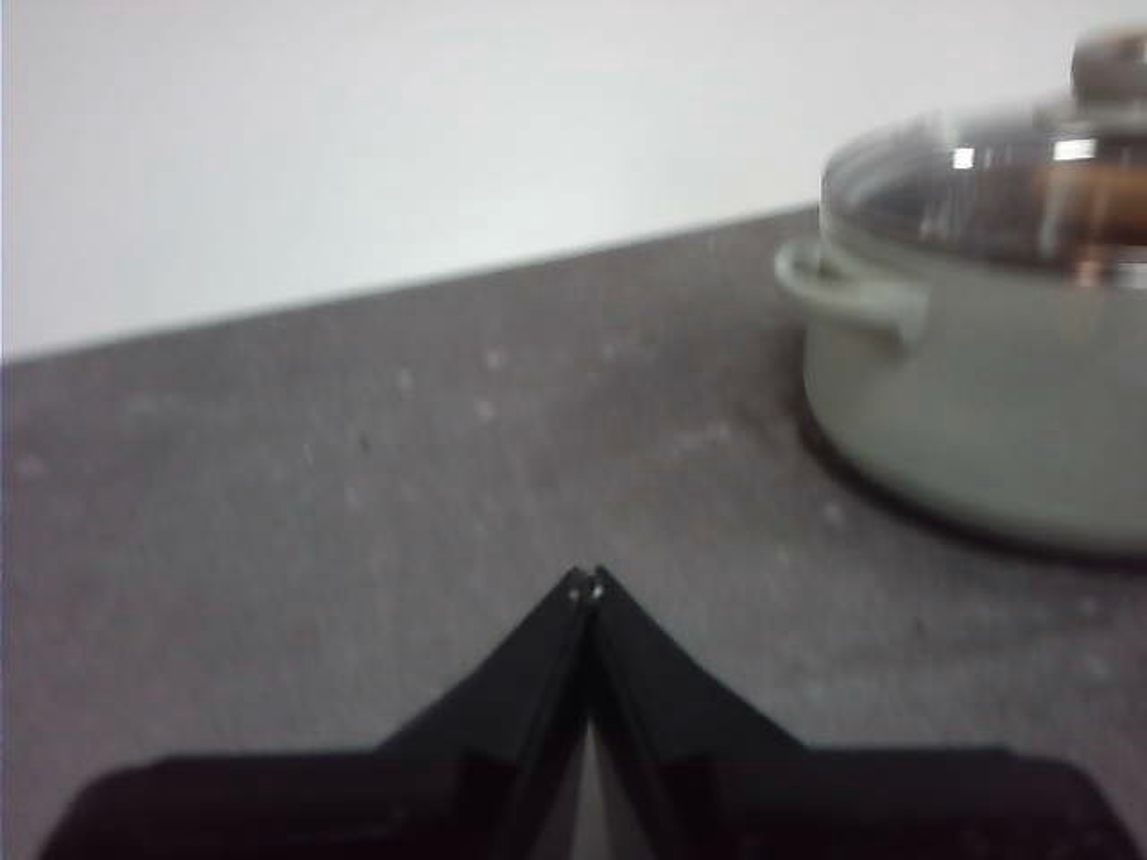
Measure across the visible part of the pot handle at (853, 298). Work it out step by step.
Real span: about 6.8 cm
Edges: (775, 260), (921, 332)
Span in the image = sqrt((921 - 775)^2 + (332 - 260)^2) = 163 px
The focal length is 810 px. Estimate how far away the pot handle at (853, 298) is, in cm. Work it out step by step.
Distance = focal length * real span / span in the image = 810 * 6.8 / 163 = 33.8 cm
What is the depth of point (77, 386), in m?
0.61
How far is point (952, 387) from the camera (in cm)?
31.7
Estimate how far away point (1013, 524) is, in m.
0.33
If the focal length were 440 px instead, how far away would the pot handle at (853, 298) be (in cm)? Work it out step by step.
Distance = focal length * real span / span in the image = 440 * 6.8 / 163 = 18.4 cm
